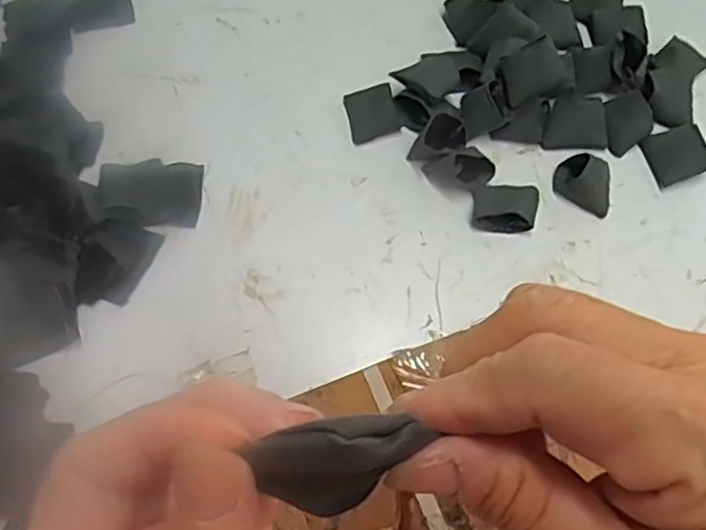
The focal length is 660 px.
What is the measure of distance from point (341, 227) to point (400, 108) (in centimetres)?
10.5

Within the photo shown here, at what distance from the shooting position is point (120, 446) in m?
0.139

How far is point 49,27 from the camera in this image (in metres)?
0.519

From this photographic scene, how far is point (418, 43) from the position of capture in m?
0.515

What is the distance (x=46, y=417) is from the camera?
14.89 inches

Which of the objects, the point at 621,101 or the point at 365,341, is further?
the point at 621,101

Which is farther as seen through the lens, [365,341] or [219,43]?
[219,43]

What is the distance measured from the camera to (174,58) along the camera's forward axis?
0.513 m

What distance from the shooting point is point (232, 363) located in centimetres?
40.0

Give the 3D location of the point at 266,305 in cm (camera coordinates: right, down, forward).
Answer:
(-5.5, 2.6, 41.8)

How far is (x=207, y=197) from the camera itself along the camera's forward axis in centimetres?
45.5

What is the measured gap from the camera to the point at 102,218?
426 mm

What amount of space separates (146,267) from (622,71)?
1.168ft

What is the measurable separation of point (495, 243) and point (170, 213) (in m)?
0.218

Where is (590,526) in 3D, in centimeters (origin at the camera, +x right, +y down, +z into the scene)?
(4.8, 5.3, 13.4)

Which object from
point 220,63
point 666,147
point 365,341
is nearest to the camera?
point 365,341

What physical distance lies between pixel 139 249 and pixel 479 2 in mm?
308

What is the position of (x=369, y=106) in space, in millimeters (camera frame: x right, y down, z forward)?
(12, -116, 480)

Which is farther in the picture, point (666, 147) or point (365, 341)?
point (666, 147)

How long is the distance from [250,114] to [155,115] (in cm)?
7.0

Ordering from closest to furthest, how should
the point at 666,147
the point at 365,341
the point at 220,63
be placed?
the point at 365,341 → the point at 666,147 → the point at 220,63

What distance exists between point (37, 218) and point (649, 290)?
39.3cm

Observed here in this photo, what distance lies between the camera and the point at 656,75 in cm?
46.6
